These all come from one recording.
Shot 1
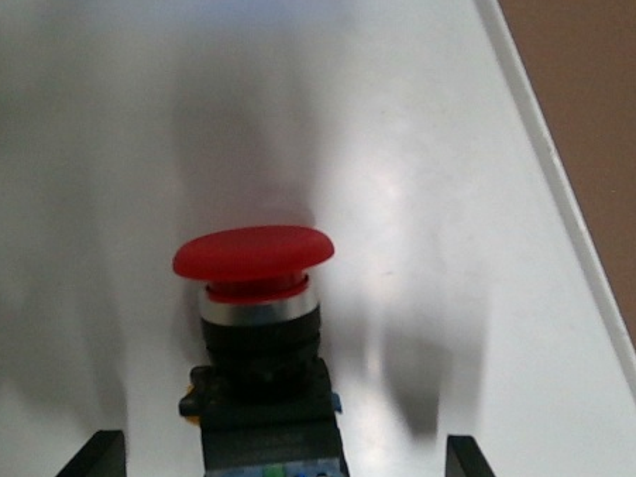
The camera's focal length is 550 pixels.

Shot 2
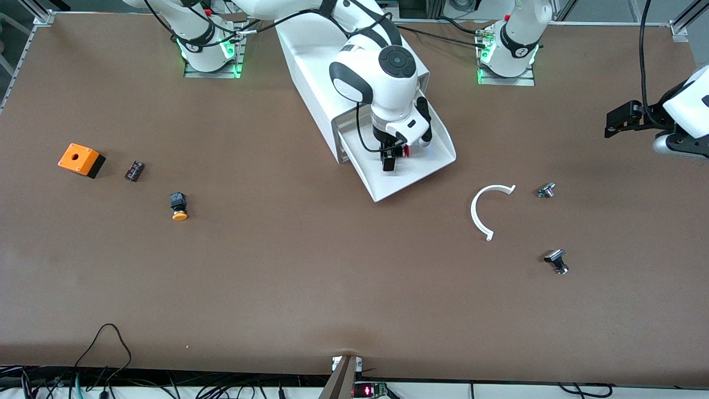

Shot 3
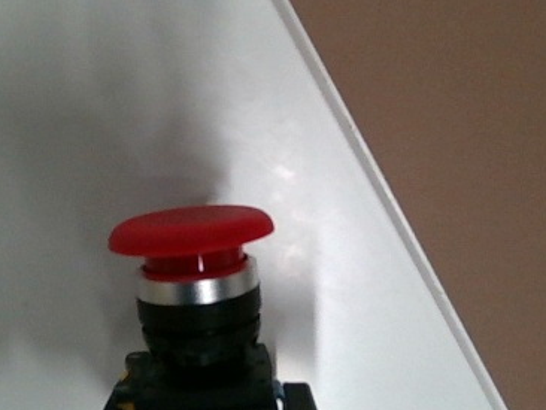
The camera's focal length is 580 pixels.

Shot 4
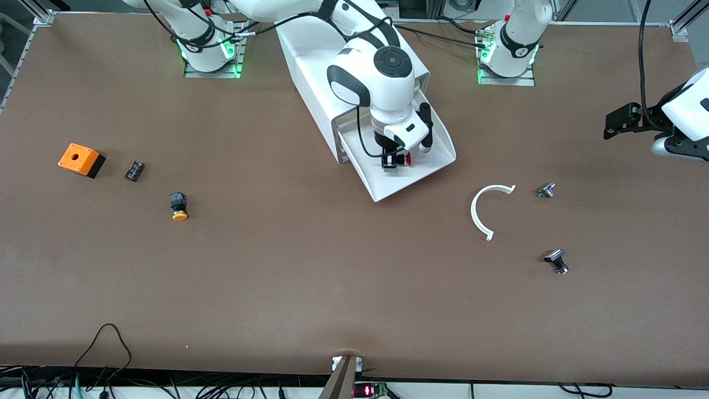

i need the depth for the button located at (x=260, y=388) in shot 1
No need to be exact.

5 inches

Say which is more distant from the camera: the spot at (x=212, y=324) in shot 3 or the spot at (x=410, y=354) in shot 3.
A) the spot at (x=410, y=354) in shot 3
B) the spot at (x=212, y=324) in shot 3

A

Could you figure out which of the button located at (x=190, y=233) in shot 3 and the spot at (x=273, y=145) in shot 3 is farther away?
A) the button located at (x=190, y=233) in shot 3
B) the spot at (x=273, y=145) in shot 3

B

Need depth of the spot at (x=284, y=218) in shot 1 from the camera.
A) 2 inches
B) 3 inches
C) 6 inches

C

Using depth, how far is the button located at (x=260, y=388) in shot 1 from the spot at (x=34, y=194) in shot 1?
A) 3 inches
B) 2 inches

A

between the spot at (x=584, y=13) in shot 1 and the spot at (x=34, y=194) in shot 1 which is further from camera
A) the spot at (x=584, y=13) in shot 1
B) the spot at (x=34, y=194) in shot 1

A

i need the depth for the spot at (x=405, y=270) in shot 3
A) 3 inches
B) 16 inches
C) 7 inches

C

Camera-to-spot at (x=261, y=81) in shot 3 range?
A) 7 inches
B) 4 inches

A

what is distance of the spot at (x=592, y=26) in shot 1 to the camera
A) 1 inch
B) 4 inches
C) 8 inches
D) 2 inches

C

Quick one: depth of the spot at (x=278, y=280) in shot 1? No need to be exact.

5 inches

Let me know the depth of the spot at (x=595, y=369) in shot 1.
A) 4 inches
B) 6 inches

B

